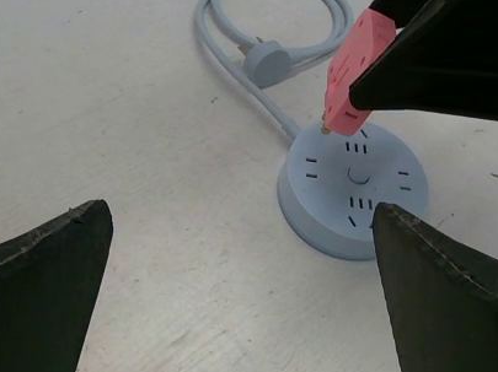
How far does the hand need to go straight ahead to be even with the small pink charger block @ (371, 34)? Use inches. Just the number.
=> 5.1
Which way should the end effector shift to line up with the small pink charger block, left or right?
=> right
